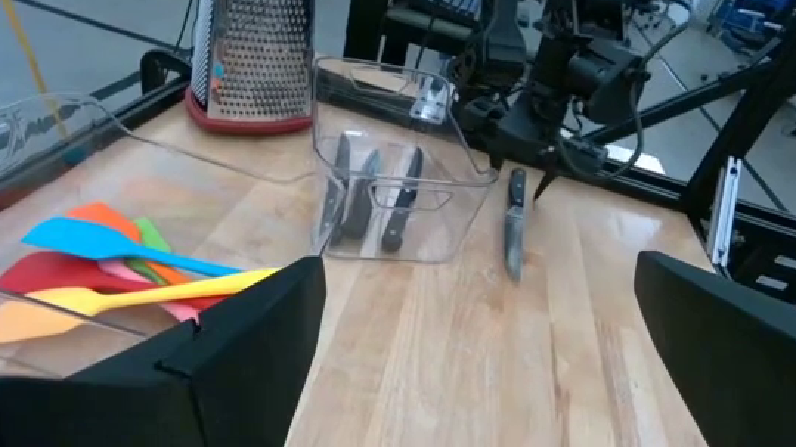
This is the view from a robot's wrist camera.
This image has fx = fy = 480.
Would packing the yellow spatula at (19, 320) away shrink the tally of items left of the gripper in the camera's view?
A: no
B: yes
B

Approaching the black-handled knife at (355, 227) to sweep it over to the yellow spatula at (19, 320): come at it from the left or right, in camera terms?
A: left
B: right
B

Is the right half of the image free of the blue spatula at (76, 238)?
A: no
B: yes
B

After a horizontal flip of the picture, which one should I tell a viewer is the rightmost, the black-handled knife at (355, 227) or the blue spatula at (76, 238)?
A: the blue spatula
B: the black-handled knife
A

